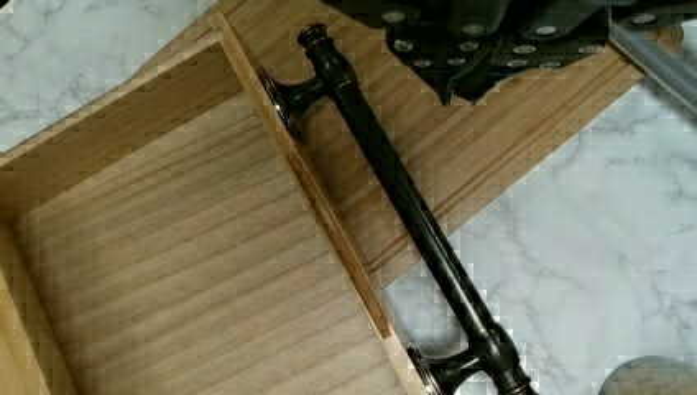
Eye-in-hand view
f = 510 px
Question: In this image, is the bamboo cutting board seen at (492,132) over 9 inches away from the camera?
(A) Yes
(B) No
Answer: A

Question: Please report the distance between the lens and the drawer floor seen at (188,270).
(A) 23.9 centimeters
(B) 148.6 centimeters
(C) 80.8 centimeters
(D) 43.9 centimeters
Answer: D

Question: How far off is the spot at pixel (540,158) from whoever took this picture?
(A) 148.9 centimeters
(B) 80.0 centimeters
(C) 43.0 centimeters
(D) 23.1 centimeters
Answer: C

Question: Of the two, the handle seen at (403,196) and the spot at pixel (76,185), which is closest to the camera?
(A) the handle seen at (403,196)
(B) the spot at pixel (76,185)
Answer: A

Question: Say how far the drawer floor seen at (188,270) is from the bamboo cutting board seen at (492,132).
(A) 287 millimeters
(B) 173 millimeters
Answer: A

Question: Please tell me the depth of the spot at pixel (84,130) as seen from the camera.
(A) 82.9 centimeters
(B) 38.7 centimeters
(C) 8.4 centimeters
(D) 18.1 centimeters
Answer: B

